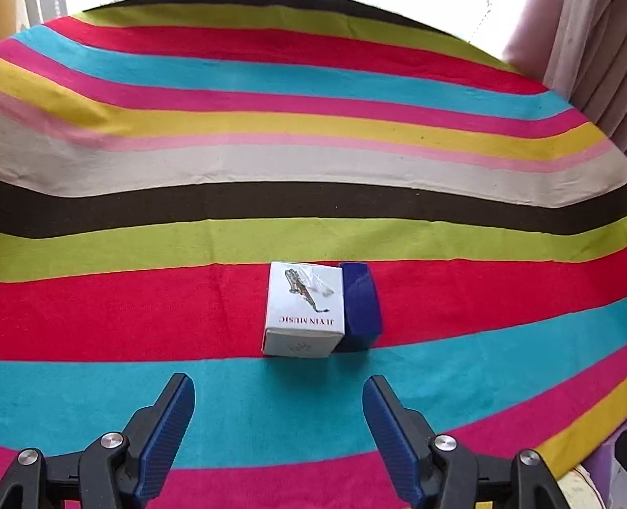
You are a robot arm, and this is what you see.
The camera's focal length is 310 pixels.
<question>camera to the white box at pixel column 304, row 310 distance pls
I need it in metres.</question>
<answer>0.154 m</answer>
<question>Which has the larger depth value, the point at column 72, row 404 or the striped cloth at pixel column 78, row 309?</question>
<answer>the striped cloth at pixel column 78, row 309</answer>
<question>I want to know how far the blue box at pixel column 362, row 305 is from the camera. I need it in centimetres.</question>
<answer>17.8 cm</answer>
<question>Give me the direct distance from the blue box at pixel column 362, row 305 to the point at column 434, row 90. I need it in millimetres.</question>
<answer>406 mm</answer>
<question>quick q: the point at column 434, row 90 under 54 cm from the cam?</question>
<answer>yes</answer>
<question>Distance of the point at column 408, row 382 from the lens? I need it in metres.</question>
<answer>0.183 m</answer>
